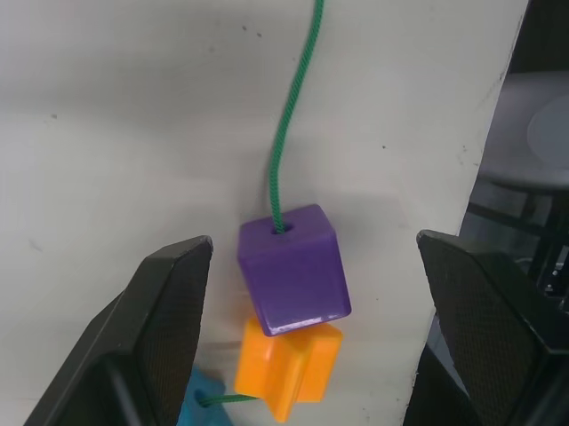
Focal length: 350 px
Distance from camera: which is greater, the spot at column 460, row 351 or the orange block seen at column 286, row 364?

orange block seen at column 286, row 364

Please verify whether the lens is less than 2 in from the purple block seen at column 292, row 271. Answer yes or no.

No.

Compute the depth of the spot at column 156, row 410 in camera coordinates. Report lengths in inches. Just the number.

2.6

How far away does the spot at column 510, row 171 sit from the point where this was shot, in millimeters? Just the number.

278

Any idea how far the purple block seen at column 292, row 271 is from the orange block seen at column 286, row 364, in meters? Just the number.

0.036

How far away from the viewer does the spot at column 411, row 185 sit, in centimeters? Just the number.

12.8

